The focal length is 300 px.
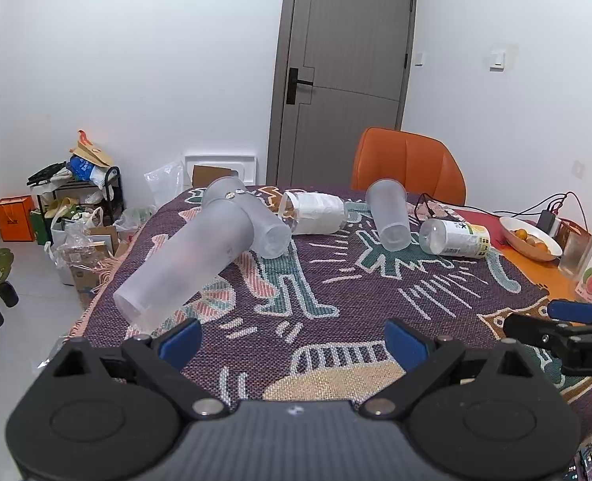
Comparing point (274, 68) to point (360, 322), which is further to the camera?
point (274, 68)

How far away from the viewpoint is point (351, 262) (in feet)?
1.381

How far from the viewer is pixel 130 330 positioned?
0.263 m

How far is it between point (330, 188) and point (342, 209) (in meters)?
0.264

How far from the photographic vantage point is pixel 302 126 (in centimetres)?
171.6

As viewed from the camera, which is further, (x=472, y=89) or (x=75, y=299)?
(x=75, y=299)

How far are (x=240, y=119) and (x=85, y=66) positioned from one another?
111.2 centimetres

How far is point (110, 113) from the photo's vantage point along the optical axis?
4.720 ft

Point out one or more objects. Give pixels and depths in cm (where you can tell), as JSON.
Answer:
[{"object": "patterned cloth", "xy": [337, 303], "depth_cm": 34.1}, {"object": "shorter frosted cup", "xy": [254, 220], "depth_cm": 39.0}, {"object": "tall frosted cup", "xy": [187, 256], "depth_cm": 30.2}, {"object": "orange chair", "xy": [410, 165], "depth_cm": 97.9}, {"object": "labelled clear bottle", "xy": [456, 238]}]

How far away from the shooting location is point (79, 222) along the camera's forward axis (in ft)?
3.983

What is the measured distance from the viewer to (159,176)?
154.1cm

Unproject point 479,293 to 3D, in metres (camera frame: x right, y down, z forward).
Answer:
(0.279, 0.078, 0.379)

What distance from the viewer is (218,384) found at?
0.225 metres

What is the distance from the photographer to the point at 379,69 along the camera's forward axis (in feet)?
5.244

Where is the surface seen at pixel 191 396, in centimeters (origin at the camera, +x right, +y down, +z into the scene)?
(-2.5, 3.8, 6.1)

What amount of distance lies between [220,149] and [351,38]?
3.555ft

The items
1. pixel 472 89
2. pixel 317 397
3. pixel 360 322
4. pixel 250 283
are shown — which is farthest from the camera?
pixel 472 89

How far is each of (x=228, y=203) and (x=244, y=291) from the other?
4.39 inches
